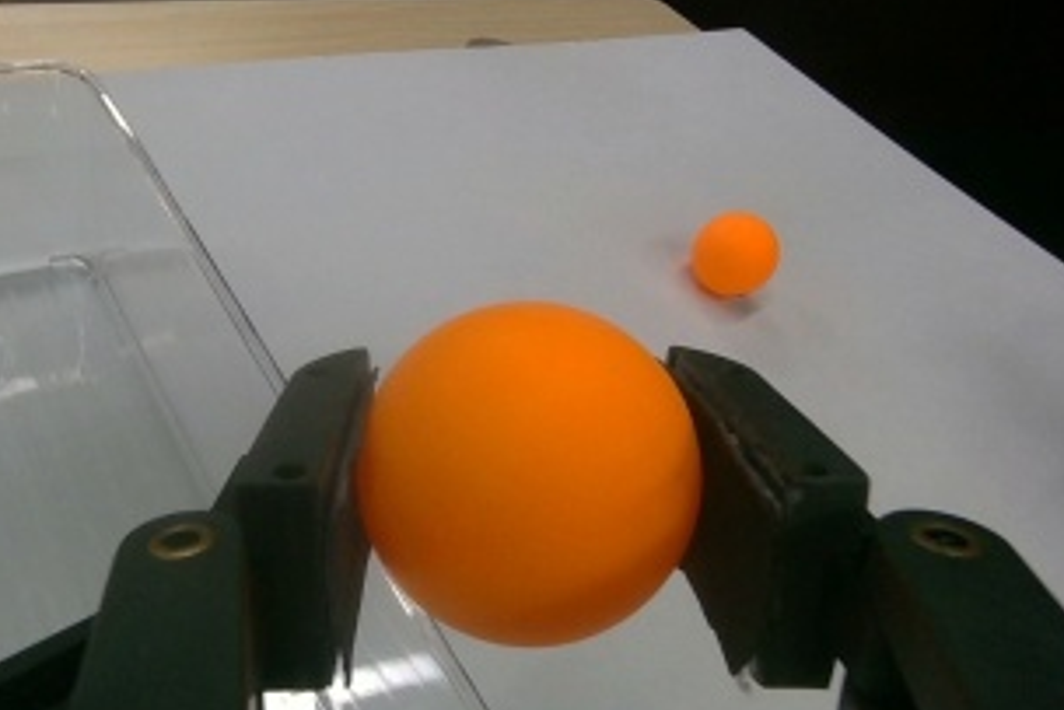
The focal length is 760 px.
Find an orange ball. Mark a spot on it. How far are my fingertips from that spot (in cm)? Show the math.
Where the fingertips would meet: pixel (509, 414), depth ≈ 11.4 cm
Orange ball: pixel (530, 463), depth ≈ 6.9 cm
Forward = object depth − fingertip depth = 6.9 − 11.4 = -4.5 cm
Right of the fingertips ≈ -0.2 cm
Down from the fingertips ≈ 0.2 cm
Distance = √(forward² + right² + down²) = √((-4.5)² + (-0.2)² + 0.2²) = 4.5 cm
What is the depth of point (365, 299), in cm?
30.5
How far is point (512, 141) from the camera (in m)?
0.414
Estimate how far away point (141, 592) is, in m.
0.062
